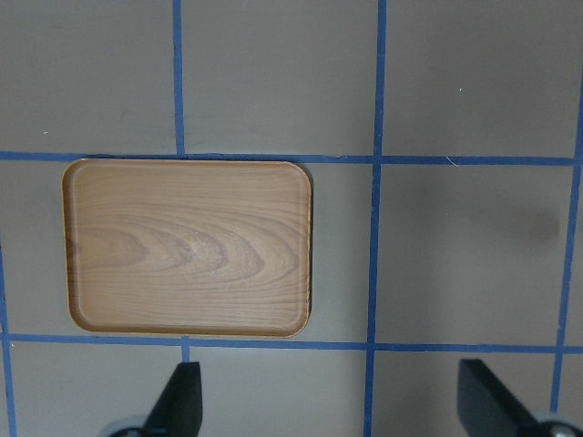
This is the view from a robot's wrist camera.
Question: How far away does pixel <560, 179> sit from the point where this was shot? Roughly is fine.
Answer: The depth of pixel <560, 179> is 51 cm.

Question: What is the depth value of pixel <425, 279>? Roughly is fine.
Answer: From the viewpoint of this photo, pixel <425, 279> is 53 cm away.

Question: How long would a straight line from pixel <560, 179> to pixel <283, 58> be? Roughly is fine.
Answer: The actual distance between pixel <560, 179> and pixel <283, 58> is close to 37 cm.

Question: What depth does the camera see pixel <284, 252> at? Roughly is fine.
Answer: The camera sees pixel <284, 252> at a depth of 53 cm.

Question: is pixel <283, 58> closer than 30 cm to the camera
(Y/N)
Answer: N.

